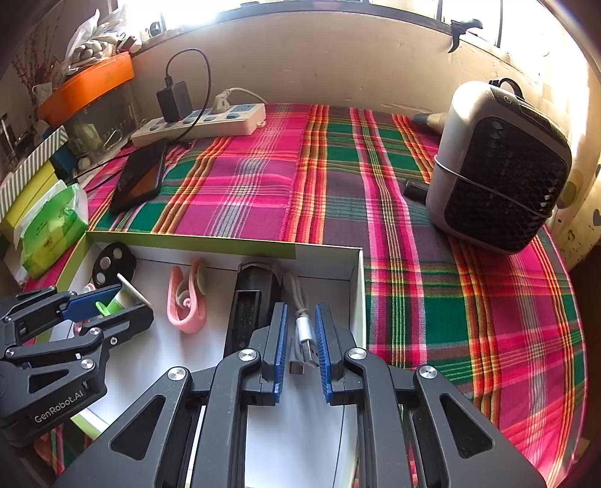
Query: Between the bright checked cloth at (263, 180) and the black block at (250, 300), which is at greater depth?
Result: The bright checked cloth.
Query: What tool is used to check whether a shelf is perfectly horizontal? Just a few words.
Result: A spirit level
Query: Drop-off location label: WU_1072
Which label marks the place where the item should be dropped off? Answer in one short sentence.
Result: The drop-off location is labelled WU_1072.
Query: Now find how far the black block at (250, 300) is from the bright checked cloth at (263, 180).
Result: Somewhere around 13.7 cm.
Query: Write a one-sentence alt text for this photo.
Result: Dark gripper jaws reach over an open box of small items on a table with a bright plaid cover.
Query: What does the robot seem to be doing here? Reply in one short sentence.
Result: It seems to be reaching into an open box to pick up or sort small items.
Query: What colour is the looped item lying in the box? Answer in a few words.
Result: Pink
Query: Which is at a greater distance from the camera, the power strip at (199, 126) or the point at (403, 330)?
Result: Farther: the power strip at (199, 126)
